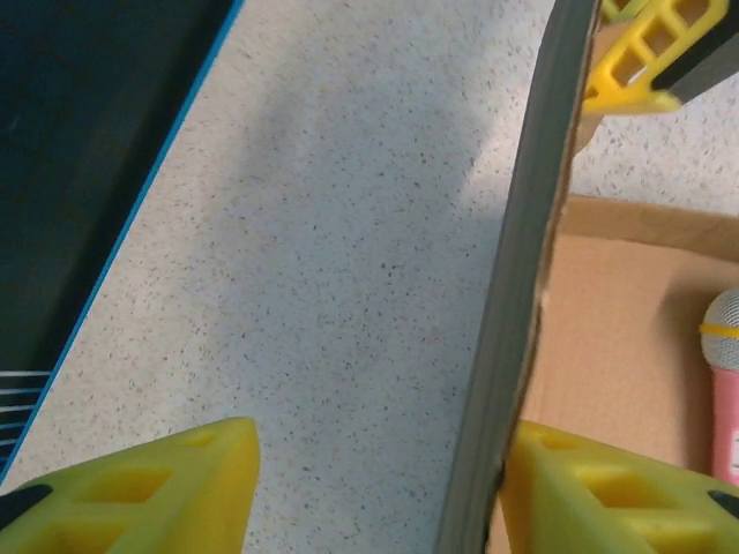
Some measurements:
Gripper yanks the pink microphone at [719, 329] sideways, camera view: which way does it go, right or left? left
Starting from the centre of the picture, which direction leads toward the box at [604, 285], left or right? right
